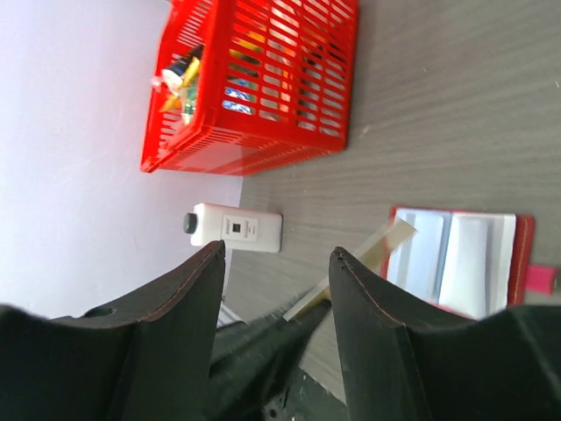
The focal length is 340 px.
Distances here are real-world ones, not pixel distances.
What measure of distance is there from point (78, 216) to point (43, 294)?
0.582 feet

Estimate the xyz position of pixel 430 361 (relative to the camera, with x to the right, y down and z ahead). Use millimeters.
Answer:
(23, 23, 52)

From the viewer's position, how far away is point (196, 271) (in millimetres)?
107

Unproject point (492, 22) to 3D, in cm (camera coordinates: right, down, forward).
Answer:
(21.4, -19.1, 34.5)

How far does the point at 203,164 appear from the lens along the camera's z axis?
2.187 ft

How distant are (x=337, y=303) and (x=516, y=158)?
0.911ft

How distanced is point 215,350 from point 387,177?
0.321 metres

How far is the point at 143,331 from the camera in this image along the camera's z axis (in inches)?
2.47

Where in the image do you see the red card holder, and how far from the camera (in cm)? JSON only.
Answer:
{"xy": [460, 259], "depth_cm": 33.0}

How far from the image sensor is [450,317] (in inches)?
2.86

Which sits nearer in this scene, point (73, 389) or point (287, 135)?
point (73, 389)

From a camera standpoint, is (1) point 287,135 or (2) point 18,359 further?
(1) point 287,135

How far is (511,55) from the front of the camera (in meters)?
0.324

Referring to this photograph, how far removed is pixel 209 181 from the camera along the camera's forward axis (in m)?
0.882

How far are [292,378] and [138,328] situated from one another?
20.4 cm

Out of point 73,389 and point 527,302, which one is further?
point 527,302

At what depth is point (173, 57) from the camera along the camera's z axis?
769 mm

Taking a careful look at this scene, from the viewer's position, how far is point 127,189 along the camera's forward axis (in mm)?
794

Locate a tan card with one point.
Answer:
(372, 259)
